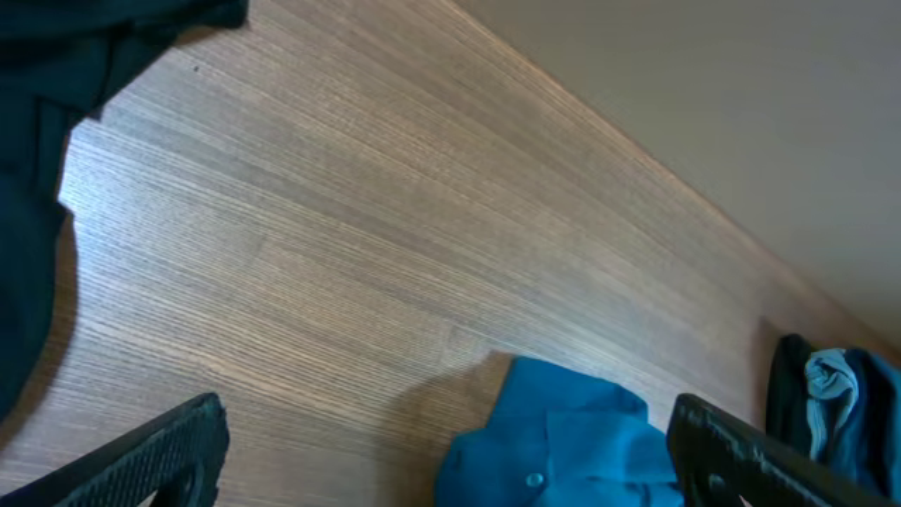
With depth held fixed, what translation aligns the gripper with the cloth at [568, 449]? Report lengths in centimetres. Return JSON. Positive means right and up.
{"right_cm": 8.4, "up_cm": -19.6}
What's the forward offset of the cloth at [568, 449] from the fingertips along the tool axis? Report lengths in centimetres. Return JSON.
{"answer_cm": 16.0}
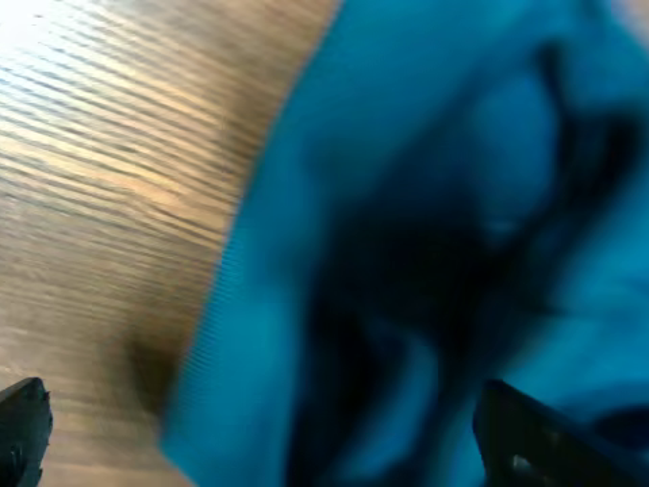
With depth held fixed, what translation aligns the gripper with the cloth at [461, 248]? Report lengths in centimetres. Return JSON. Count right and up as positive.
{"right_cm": 6.6, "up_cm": 0.7}
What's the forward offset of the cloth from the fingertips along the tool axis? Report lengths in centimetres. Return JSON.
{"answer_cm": 5.9}
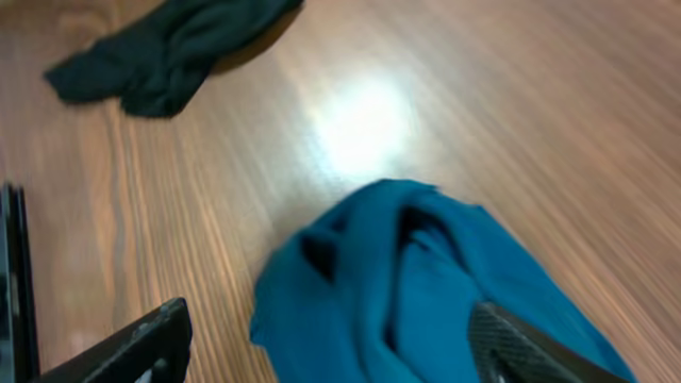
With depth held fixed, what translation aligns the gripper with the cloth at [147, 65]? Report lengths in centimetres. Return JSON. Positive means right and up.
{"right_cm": -23.9, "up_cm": 3.6}
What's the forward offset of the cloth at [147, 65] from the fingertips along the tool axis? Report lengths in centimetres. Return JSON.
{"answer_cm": 37.9}
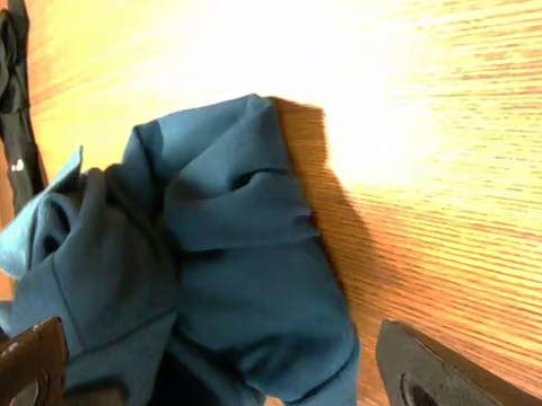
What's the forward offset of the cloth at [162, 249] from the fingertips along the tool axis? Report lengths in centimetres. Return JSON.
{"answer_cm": 12.1}
